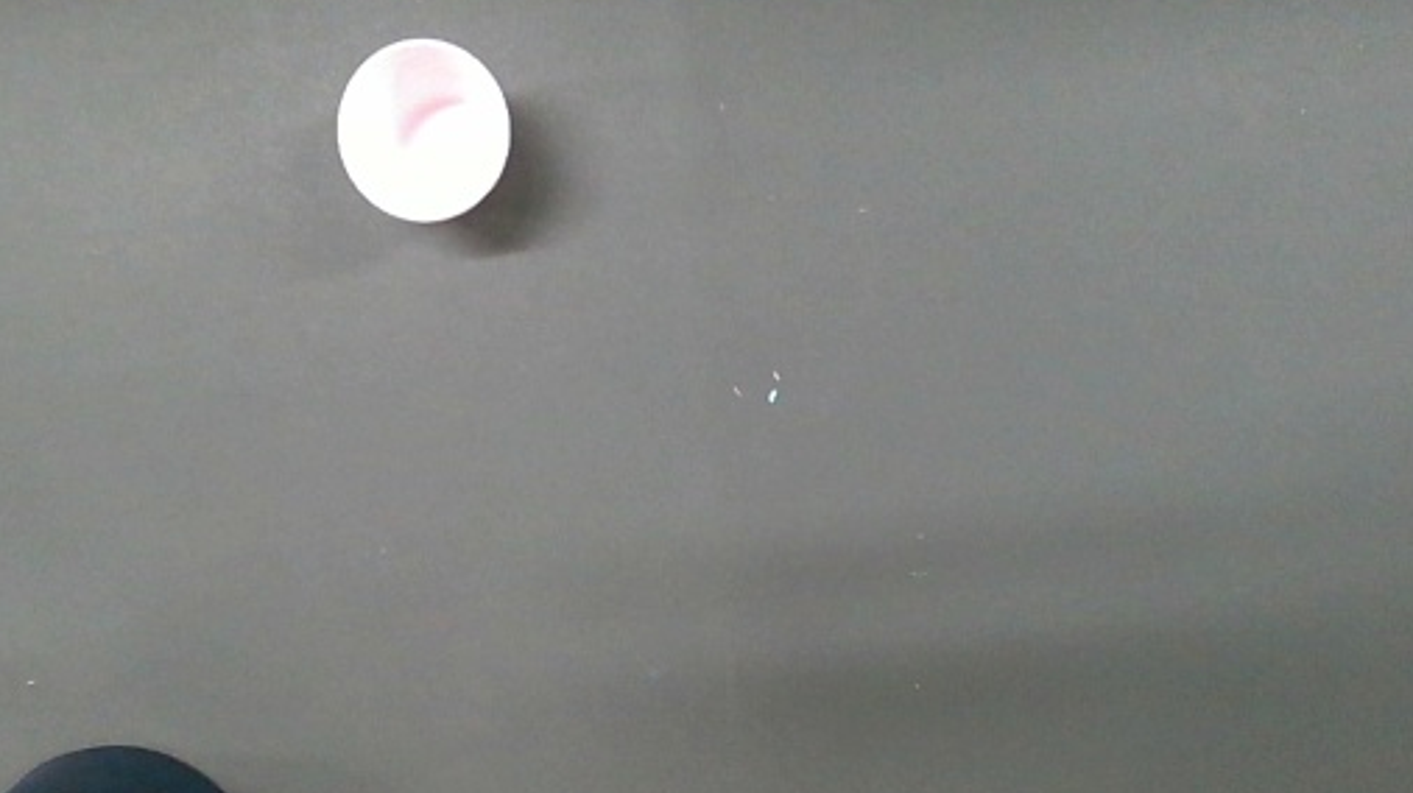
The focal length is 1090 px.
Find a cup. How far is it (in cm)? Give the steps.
Pixel: (420, 127)
Endpoints: (424, 40), (424, 221)
Span in pixels = 221 − 40 = 181 px
Real span ≈ 8.2 cm
Distance from the camera = focal length × real span / span in pixels = 1090 × 8.2 / 181 = 49.4 cm
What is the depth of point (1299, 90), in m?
0.533
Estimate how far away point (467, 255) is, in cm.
56.0
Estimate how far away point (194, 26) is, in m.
0.538
